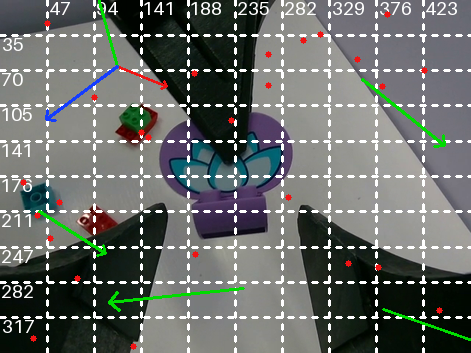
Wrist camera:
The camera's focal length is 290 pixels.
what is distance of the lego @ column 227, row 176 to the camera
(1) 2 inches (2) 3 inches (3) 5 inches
3
